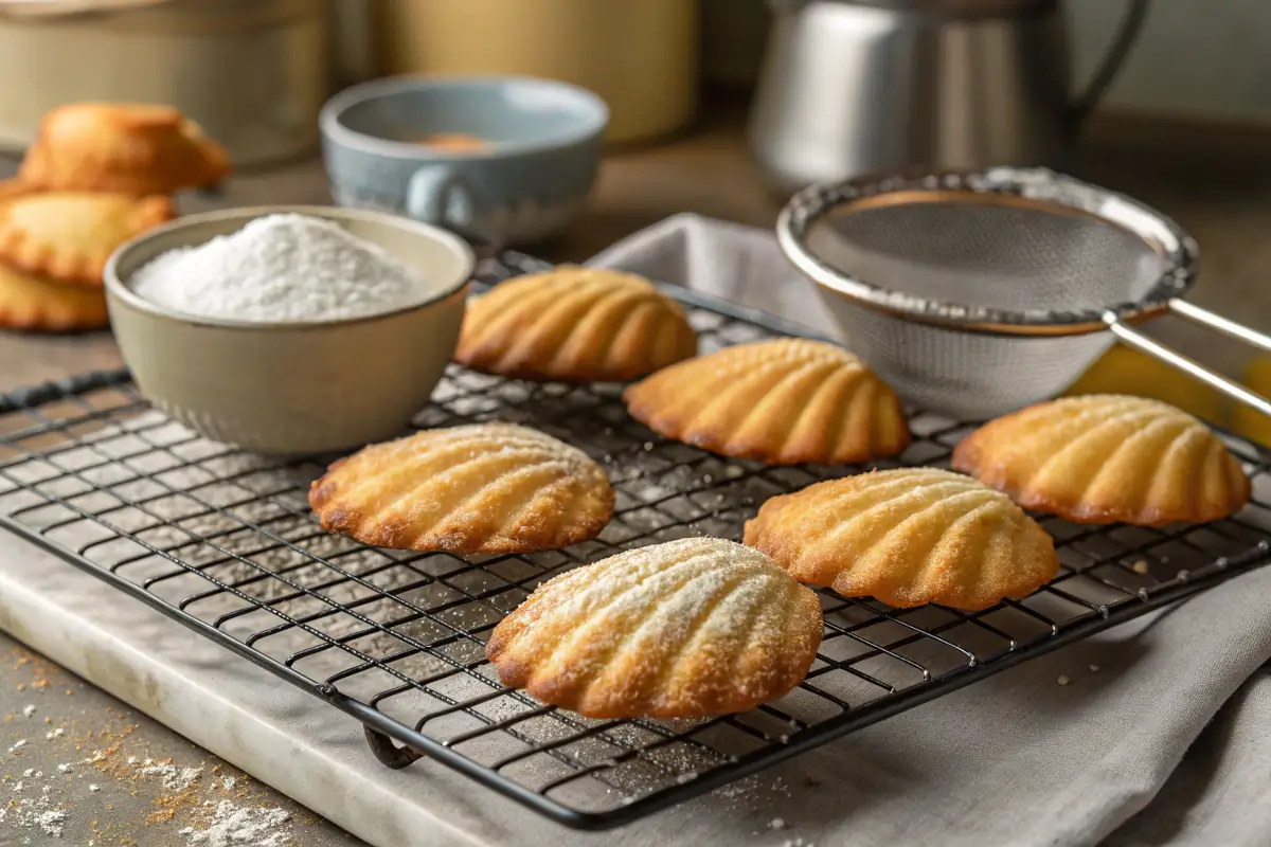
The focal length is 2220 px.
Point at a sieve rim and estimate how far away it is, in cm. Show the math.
Location: (1021, 193)
Opposite edges: (776, 231), (1196, 262)
Span in the image = √((1196 − 776)² + (262 − 231)²) = 421 px
Real span ≈ 12.6 cm
Depth = focal length × real span ÷ span in the image = 2220 × 12.6 ÷ 421 = 66.4 cm
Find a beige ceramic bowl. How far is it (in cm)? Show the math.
Location: (293, 356)
Opposite edges: (123, 354), (457, 336)
Span in the image = √((457 − 123)² + (354 − 336)²) = 334 px
Real span ≈ 8.9 cm
Depth = focal length × real span ÷ span in the image = 2220 × 8.9 ÷ 334 = 59.2 cm
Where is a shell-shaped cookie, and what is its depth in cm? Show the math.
Location: (661, 632)
Opposite edges: (485, 650), (819, 619)
Span in the image = √((819 − 485)² + (650 − 619)²) = 335 px
Real span ≈ 7.5 cm
Depth = focal length × real span ÷ span in the image = 2220 × 7.5 ÷ 335 = 49.7 cm
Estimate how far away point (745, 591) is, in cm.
50.6
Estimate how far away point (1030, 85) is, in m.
0.825
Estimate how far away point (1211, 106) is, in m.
0.980
